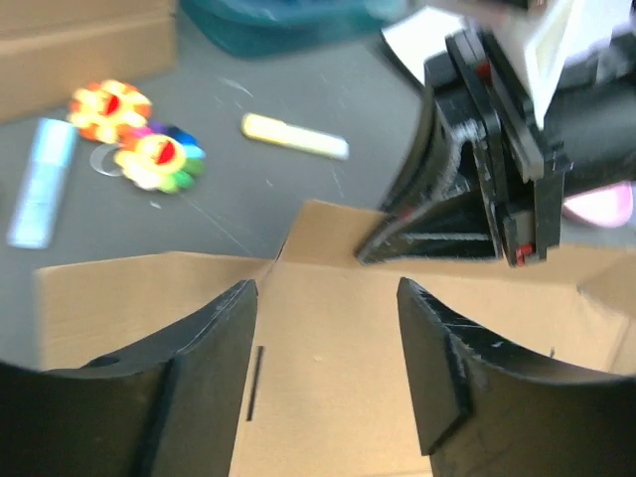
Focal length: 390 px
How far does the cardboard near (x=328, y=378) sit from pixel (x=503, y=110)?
20.9 cm.
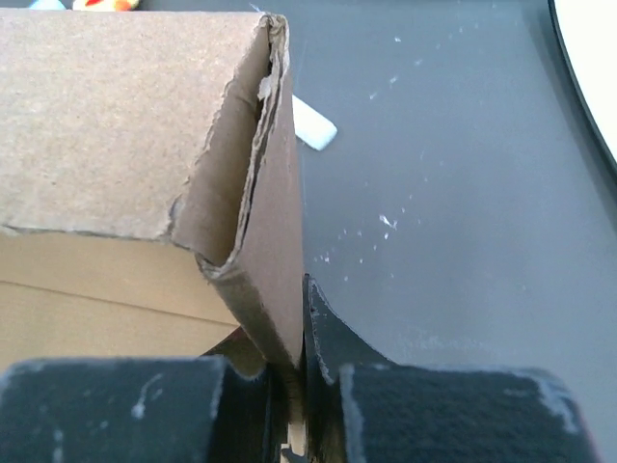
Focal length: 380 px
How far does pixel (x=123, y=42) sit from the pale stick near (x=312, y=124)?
20.6 cm.
